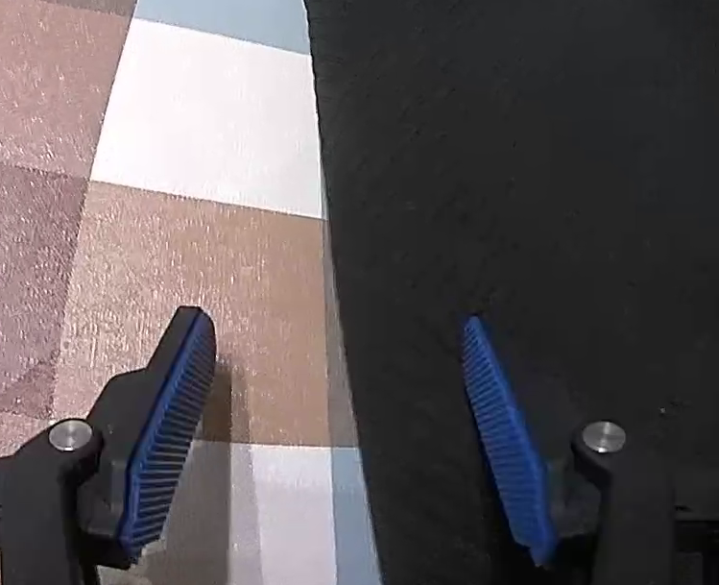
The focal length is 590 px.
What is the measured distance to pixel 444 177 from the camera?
150 mm

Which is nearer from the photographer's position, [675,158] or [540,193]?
[540,193]

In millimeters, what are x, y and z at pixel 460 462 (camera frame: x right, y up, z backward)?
(21, -36, -119)

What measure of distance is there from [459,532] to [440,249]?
66mm

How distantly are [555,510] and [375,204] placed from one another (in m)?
0.090

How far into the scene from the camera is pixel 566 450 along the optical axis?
8.0 centimetres

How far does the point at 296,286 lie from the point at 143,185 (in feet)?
0.170

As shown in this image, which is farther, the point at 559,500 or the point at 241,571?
the point at 241,571

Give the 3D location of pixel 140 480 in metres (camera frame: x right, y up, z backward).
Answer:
(-0.030, -0.028, -0.078)

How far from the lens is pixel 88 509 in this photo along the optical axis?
71 mm

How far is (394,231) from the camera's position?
14.0 cm

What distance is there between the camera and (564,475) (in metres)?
0.077

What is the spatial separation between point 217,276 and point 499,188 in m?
0.079

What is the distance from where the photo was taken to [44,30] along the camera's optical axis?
16.1 centimetres

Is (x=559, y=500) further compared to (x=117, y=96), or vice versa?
(x=117, y=96)

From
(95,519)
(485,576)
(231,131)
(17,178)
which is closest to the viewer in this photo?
(95,519)

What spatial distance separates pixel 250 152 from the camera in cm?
17.5

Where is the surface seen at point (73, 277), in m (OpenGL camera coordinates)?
(-0.073, 0.001, -0.140)

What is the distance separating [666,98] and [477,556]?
19.4 centimetres

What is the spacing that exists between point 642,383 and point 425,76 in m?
0.107

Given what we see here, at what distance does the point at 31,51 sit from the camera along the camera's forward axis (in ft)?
0.513

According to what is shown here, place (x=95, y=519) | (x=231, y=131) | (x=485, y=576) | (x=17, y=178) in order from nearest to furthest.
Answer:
1. (x=95, y=519)
2. (x=485, y=576)
3. (x=17, y=178)
4. (x=231, y=131)

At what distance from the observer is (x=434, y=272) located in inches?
5.44
